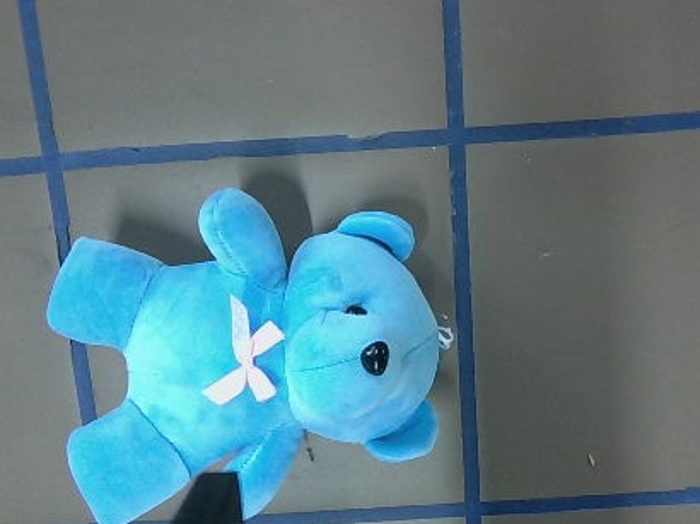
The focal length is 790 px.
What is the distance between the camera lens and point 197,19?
471 millimetres

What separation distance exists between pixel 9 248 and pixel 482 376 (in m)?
0.29

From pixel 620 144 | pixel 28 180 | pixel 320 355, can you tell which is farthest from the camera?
pixel 28 180

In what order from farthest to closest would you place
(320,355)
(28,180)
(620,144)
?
(28,180) > (620,144) > (320,355)

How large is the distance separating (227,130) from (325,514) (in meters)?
0.24

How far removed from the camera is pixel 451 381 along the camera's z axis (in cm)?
47.9

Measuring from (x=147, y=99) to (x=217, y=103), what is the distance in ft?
0.13

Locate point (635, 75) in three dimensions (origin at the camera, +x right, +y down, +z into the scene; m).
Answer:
(0.167, -0.109, 0.453)

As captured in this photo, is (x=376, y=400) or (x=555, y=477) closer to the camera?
(x=376, y=400)

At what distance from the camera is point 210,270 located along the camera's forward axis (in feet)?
1.45

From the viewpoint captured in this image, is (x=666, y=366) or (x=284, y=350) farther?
(x=666, y=366)

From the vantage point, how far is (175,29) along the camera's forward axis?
472 mm

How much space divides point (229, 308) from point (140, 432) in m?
0.08

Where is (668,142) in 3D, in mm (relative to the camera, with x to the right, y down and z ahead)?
(187, -71, 455)

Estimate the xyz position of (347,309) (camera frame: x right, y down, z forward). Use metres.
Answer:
(-0.001, 0.025, 0.419)

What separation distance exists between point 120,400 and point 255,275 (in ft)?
0.46

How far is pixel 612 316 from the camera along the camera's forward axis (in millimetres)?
468

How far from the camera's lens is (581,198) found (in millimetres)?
462

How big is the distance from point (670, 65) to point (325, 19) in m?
0.20

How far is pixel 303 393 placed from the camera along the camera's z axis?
0.41 meters

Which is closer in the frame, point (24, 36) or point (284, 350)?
point (284, 350)

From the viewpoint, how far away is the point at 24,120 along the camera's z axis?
0.48 meters

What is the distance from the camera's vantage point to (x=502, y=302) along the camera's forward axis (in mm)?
472
